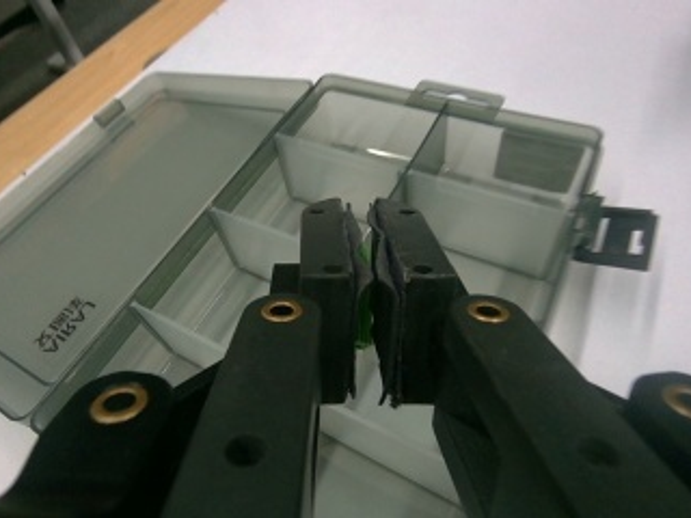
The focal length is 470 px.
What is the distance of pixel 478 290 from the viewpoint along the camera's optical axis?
202 millimetres

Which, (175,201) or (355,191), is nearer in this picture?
(355,191)

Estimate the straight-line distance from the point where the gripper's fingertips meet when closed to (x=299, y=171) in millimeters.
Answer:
122

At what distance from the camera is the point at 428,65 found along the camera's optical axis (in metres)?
0.30

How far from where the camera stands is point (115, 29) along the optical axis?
1803 millimetres

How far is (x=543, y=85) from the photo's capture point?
0.917ft

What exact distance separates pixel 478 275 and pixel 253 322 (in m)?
0.15

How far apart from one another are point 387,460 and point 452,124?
0.492ft

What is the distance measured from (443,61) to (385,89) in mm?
96

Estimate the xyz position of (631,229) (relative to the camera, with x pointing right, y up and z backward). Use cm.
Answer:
(10.7, 1.1, -18.0)

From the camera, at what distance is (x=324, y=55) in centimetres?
32.1

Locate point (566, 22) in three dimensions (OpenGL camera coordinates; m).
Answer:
(0.147, 0.158, -0.316)

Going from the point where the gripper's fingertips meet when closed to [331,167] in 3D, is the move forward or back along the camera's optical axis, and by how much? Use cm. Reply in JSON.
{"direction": "forward", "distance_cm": 10.2}

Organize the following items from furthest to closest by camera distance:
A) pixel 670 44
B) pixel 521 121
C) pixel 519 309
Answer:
pixel 670 44 → pixel 521 121 → pixel 519 309

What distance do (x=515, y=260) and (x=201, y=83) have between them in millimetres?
223

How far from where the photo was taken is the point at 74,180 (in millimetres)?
268

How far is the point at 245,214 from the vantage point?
0.21m

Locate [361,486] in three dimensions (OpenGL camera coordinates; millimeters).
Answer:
(5, -78, -160)

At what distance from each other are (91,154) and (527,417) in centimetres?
29.8

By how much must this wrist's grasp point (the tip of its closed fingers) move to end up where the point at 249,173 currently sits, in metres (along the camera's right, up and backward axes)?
(-0.042, 0.033, -0.095)

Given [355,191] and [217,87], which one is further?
[217,87]

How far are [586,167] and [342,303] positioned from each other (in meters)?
0.16

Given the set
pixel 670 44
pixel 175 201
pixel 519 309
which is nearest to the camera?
pixel 519 309

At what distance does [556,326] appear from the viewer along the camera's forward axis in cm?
19.0

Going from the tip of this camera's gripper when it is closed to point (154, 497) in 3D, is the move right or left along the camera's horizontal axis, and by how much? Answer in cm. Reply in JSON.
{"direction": "left", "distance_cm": 2.3}

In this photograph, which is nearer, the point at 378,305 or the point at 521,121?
the point at 378,305

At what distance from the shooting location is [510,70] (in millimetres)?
291
